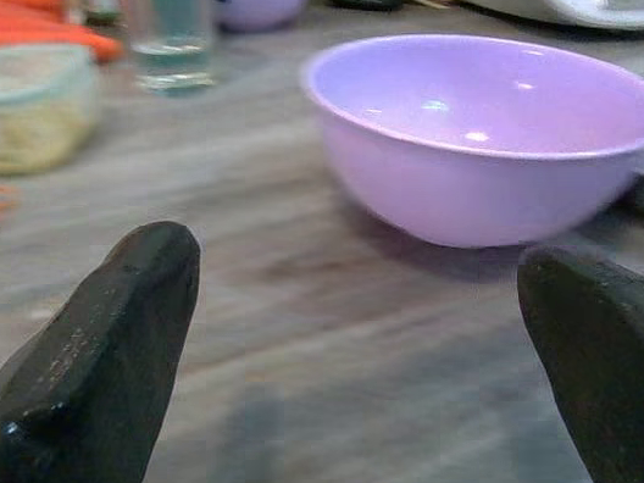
Say whether pixel (51, 328) is located less than 4 centimeters from the camera that shot this. Yes or no? No.
Say whether the lilac bowl at (481, 134) is located less than 10 centimeters from the camera that shot this. Yes or no? No.
Say whether pixel (642, 411) is located less than 16 centimeters from the camera that shot this. Yes or no? Yes.
Say whether pixel (175, 37) is located less than 70 centimeters from the camera that shot this. Yes or no? Yes.
Say whether pixel (217, 206) is located less than 35 centimeters from the camera that shot this. Yes or no? Yes.
Say whether pixel (409, 289) is located less than 8 centimeters from the camera that shot this. Yes or no? No.
For this image, determine the depth of pixel (166, 150). About 28.4 centimeters.
